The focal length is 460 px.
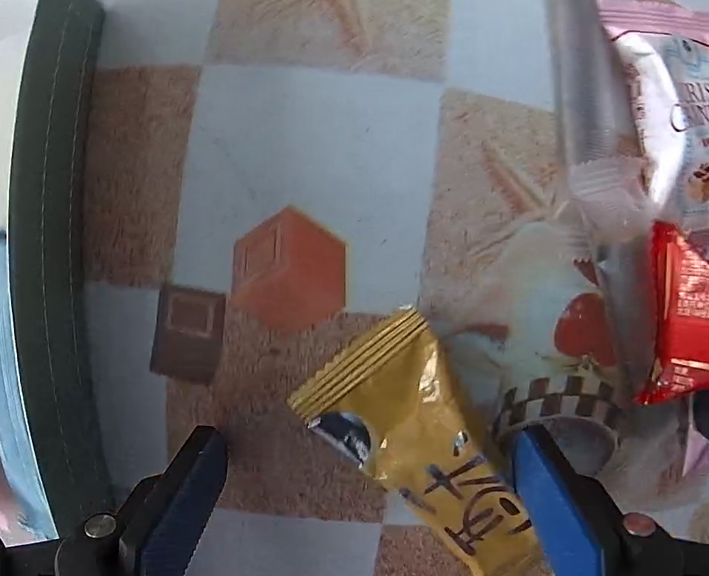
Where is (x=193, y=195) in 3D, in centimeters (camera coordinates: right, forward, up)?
(-4.1, 10.8, 2.4)

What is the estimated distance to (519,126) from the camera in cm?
10.8

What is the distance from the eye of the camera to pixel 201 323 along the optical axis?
11.1 centimetres

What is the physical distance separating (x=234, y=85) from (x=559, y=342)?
11.0cm

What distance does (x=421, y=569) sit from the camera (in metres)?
0.120

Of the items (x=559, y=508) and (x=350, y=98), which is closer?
(x=559, y=508)

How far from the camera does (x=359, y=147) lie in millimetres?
108

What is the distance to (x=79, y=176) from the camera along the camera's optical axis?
0.343 ft

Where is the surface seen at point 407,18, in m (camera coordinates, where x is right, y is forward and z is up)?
(0.013, 0.105, 0.072)

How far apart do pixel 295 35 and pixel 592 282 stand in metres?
0.103

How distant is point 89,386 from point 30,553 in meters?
0.062

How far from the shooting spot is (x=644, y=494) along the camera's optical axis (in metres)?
0.120

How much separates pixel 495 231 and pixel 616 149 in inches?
1.77

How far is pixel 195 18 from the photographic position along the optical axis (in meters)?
0.103

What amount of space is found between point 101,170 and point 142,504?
8.6 cm

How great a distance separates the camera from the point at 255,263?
11.0 centimetres

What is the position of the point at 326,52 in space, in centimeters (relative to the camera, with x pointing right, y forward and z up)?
(-0.8, 10.6, 6.1)

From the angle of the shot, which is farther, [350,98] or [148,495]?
[350,98]

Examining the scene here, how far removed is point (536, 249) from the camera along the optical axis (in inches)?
4.39

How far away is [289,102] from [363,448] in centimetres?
8.7
